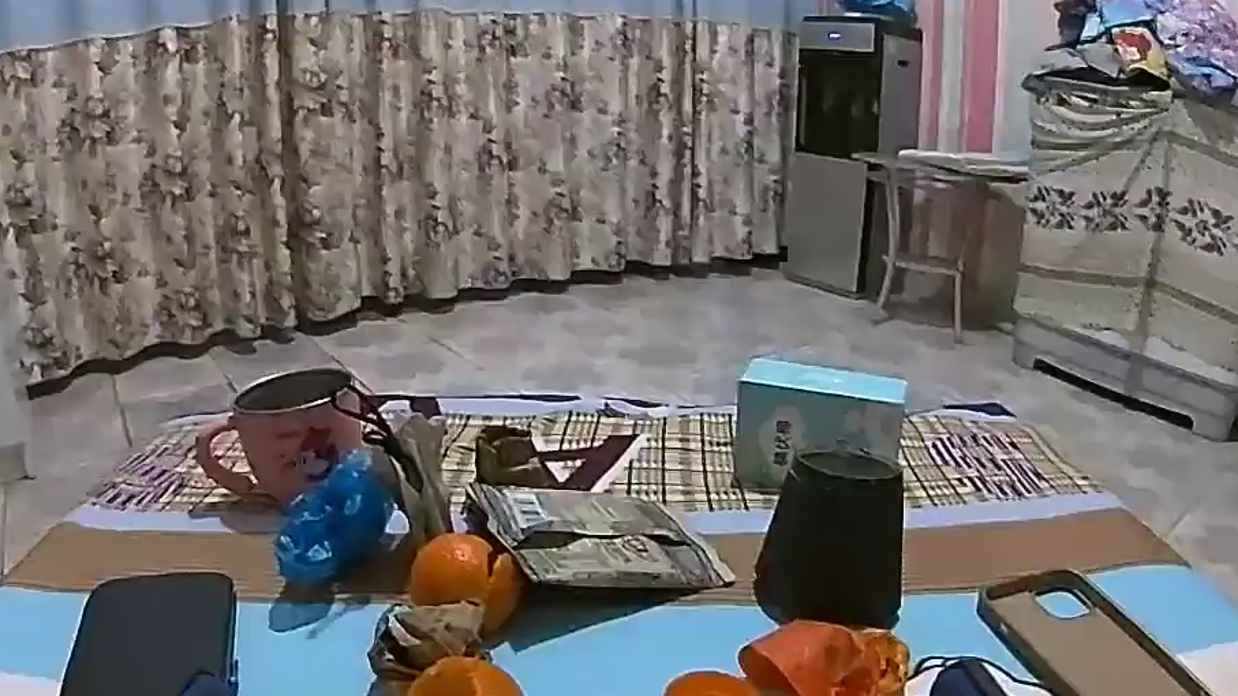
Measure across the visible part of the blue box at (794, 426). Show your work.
Real size: about 10.6 cm
Edge pixels: (736, 419), (900, 441)
Size in pixels = sqrt((900 - 736)^2 + (441 - 419)^2) = 165 px
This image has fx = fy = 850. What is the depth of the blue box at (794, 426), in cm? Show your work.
Depth = focal length * real size / size in pixels = 850 * 10.6 / 165 = 54.6 cm
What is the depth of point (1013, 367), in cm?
225.9
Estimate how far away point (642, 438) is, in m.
0.602
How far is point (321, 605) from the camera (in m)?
0.412
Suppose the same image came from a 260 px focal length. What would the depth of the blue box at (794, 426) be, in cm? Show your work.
Depth = focal length * real size / size in pixels = 260 * 10.6 / 165 = 16.7 cm
